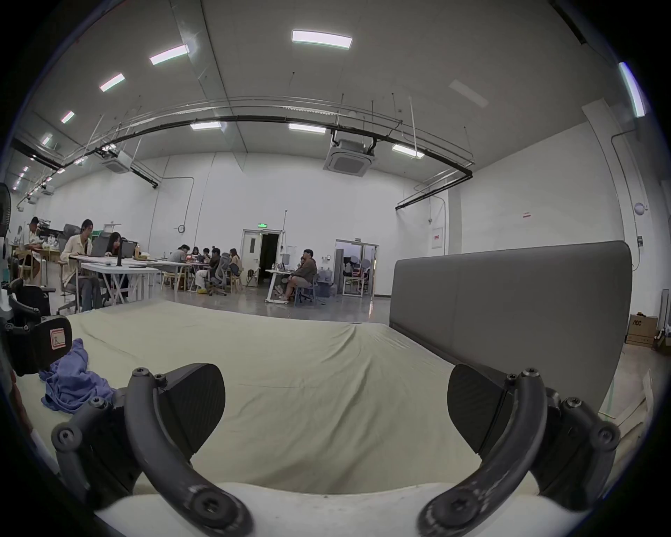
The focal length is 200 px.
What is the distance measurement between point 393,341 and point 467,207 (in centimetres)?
810.6

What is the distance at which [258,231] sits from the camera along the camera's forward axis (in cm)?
684.4

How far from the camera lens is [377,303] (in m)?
6.19

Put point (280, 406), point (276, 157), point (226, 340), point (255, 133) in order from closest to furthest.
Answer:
point (280, 406) < point (226, 340) < point (255, 133) < point (276, 157)

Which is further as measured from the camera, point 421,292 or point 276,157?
point 276,157

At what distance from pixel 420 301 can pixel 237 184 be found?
782.4 centimetres

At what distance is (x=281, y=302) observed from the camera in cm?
449.4

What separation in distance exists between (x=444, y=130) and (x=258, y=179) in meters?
6.72

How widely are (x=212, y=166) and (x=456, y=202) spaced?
10.18 m

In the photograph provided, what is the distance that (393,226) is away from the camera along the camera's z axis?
7.84 metres

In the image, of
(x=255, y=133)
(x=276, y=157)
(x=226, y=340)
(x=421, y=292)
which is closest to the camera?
(x=226, y=340)

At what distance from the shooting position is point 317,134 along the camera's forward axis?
568.9cm

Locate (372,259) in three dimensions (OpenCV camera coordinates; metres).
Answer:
(1.464, -0.350, 7.846)

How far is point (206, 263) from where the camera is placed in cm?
423.3

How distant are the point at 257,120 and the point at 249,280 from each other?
202.85 inches

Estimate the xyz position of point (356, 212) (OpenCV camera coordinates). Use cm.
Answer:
(84.7, -220.9, 756.9)

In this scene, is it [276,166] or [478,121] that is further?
[276,166]

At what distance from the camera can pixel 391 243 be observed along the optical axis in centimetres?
783.1

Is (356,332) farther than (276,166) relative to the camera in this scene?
No

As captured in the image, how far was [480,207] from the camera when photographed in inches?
236.45

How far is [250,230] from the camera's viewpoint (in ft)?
22.24

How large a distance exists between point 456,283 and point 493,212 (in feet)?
23.19

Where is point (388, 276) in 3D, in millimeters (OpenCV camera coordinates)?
(2153, 295, 7821)
